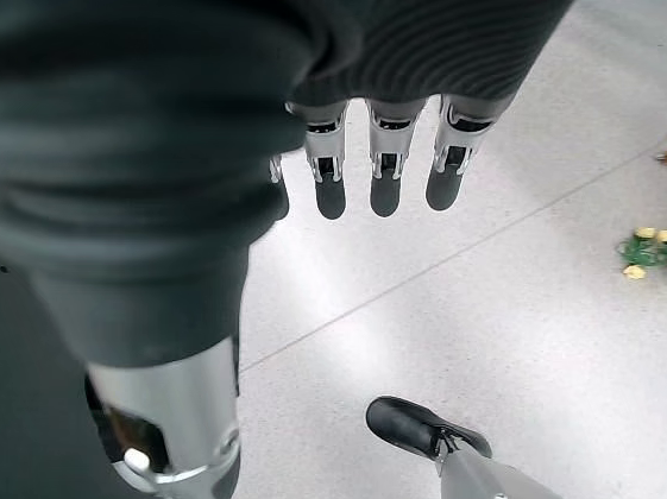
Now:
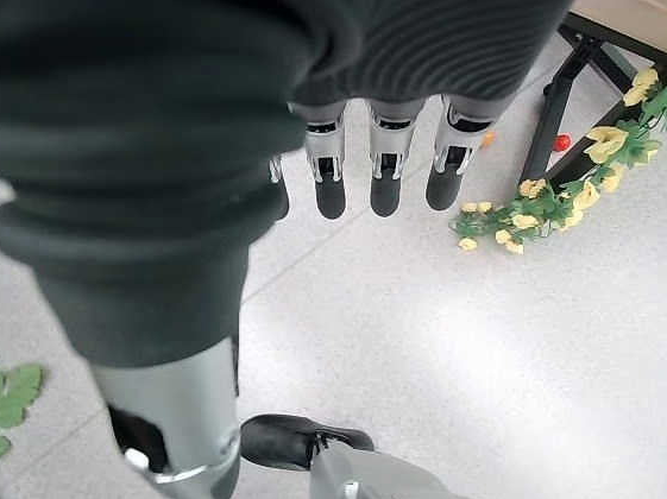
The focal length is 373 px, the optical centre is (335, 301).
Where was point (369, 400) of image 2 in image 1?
[492, 409]
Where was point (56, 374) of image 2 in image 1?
hidden
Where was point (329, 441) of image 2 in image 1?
[455, 439]
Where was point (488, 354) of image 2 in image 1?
[630, 393]
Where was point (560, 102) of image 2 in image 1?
out of view
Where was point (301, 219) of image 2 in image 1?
[455, 218]
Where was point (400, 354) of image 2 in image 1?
[533, 372]
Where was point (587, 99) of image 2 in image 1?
out of view
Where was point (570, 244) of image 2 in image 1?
out of view
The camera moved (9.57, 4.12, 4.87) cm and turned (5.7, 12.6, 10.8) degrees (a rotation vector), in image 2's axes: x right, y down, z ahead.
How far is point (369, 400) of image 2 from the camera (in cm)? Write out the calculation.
Same point in image 1: (492, 409)
Lens distortion: small
Without the rotation = (492, 409) rotated by (-5.7, -12.6, -10.8) degrees = (425, 418)
Shift in x = 425 - 369 = 56 px
Pixels from centre = 425 - 335 = 90 px
Depth = (focal length * move right - pixels from centre * move ahead) / shift = (373 * 9.57 - 90 * 4.87) / 56 = (3569.61 - 438.3) / 56 = 3131.31 / 56 = 55.9 cm
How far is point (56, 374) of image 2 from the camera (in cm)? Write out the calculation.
Same point in image 1: hidden, so can't triangulate
Estimated depth ≈ 55.1 cm
